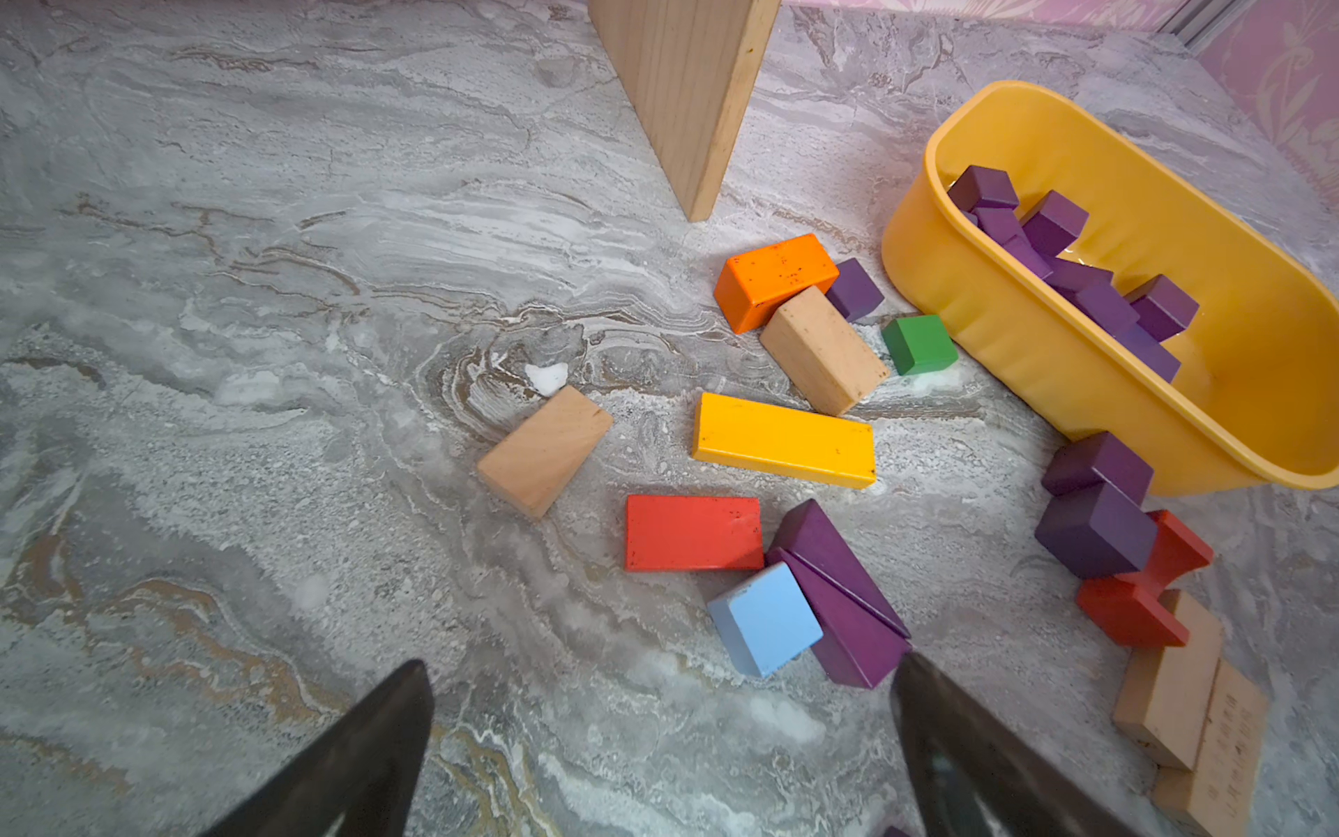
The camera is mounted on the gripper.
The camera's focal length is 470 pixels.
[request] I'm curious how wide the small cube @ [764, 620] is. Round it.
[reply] My estimate is 4 centimetres.
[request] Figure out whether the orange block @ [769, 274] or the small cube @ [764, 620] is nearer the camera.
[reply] Closer: the small cube
